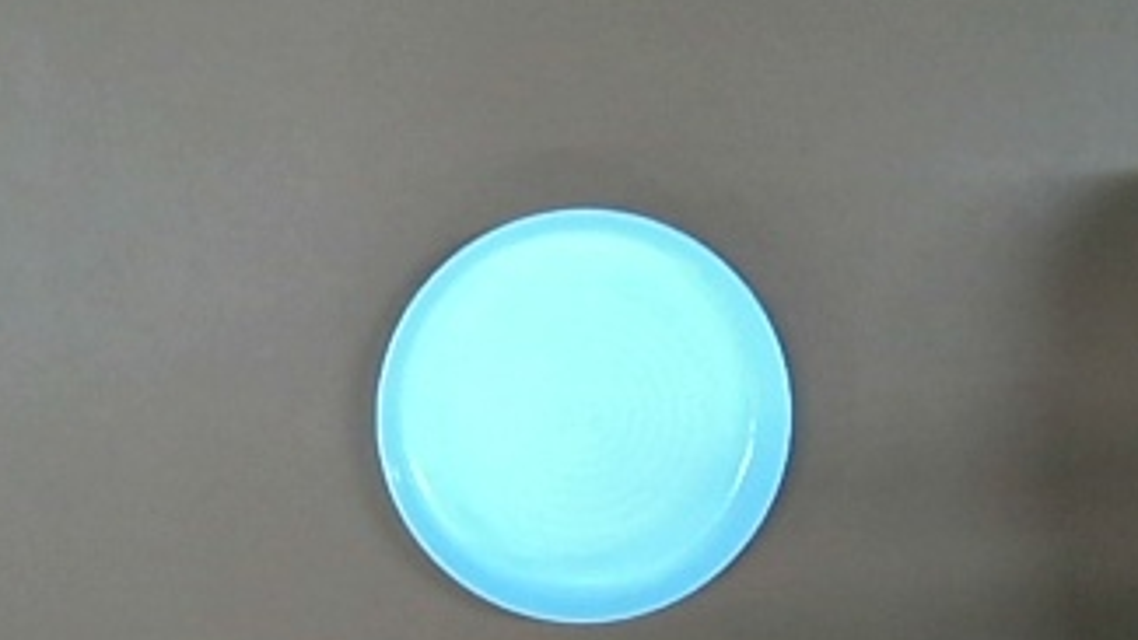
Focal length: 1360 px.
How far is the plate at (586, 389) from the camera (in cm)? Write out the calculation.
True size ≈ 18.5 cm
Opposite edges: (379, 416), (789, 416)
Size in the image = 789 − 379 = 410 px
Depth = focal length × true size ÷ size in the image = 1360 × 18.5 ÷ 410 = 61.4 cm
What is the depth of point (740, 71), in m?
0.62
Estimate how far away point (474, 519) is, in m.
0.62
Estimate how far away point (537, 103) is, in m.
0.62
